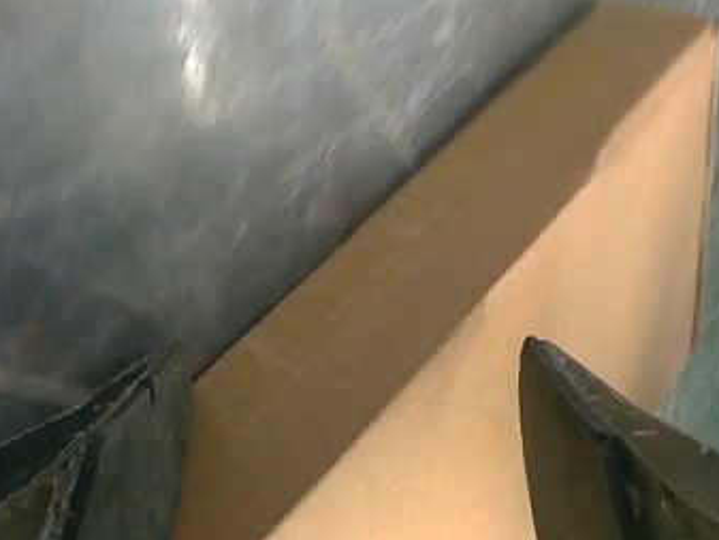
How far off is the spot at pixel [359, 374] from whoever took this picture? About 15.1 centimetres.
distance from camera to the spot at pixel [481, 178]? About 18.0 centimetres.
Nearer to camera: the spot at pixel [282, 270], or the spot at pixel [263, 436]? The spot at pixel [263, 436].
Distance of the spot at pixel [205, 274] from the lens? About 15.3 centimetres.
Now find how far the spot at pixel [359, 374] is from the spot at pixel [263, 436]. About 2.0 centimetres.
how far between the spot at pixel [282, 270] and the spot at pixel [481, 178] About 4.8 centimetres.
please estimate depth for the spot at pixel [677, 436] About 10.1 centimetres.
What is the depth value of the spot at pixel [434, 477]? About 16.8 centimetres.
